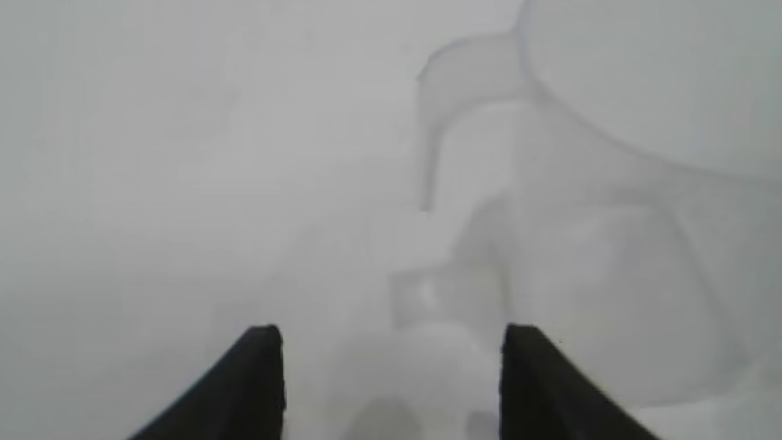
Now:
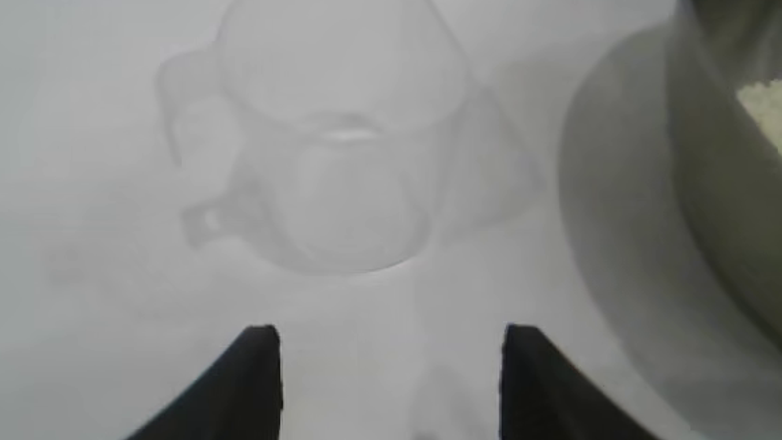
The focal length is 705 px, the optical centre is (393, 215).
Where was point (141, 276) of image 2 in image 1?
[326, 352]
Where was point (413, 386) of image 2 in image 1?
out of view
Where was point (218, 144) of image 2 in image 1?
[441, 201]
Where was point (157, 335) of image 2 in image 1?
[336, 438]
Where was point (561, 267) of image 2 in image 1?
out of view
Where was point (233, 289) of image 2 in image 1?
[444, 392]
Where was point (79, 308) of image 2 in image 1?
hidden
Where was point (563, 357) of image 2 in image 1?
on the gripper
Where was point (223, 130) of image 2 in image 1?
[449, 186]
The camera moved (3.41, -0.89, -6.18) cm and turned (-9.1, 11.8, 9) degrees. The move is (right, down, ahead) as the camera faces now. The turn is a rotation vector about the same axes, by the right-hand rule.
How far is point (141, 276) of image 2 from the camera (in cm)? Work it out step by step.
Same point in image 1: (326, 352)
Lens distortion: small
With the camera's turn undone = (326, 352) rotated by (9.1, -11.8, -9) degrees = (192, 262)
Parallax in x = 192 - 141 = 51 px
Pixels from centre = 192 - 393 = -201 px
Depth = (focal length * move right - pixels from centre * move ahead) / parallax = (705 * 3.41 - (-201) * (-6.18)) / 51 = (2404.05 - 1242.18) / 51 = 1161.87 / 51 = 22.8 cm
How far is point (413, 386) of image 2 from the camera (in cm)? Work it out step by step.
Same point in image 1: out of view, so can't triangulate
Depth by eye ~ 21.5 cm
